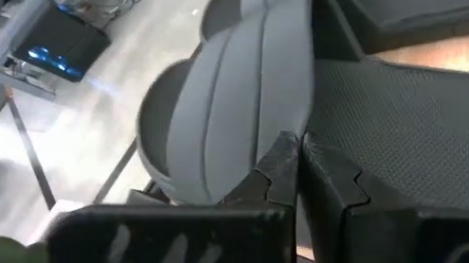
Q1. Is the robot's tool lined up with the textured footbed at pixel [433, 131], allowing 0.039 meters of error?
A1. No

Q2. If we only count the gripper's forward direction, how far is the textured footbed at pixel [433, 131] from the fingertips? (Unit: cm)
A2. 2 centimeters

